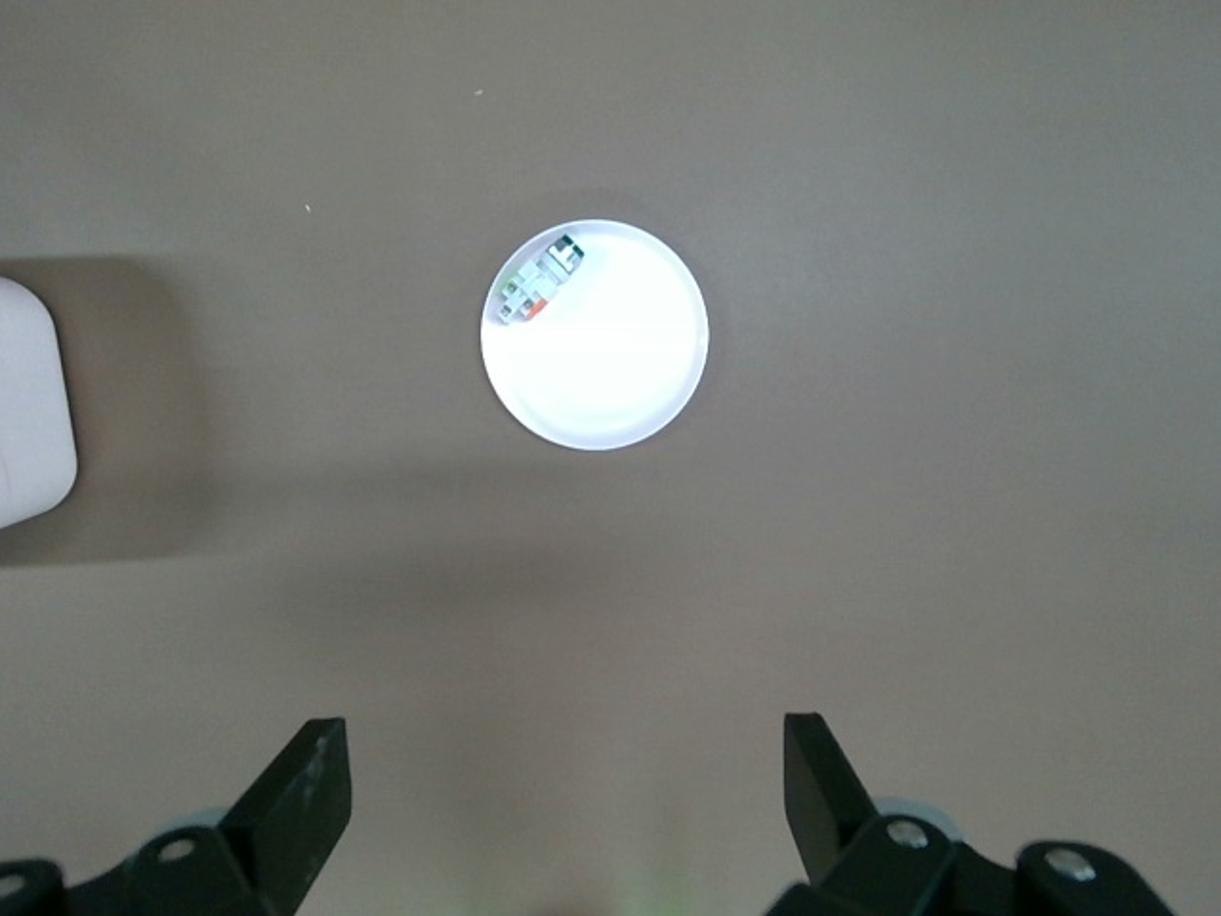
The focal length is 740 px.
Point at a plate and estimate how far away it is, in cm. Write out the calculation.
Location: (603, 367)
Edges: (594, 220), (594, 449)
Size in the image = 449 - 220 = 229 px
Actual size: about 18.6 cm
Distance = focal length * actual size / size in the image = 740 * 18.6 / 229 = 60.1 cm
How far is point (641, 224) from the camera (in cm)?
60.4
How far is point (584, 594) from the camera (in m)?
0.649
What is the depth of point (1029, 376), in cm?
62.4
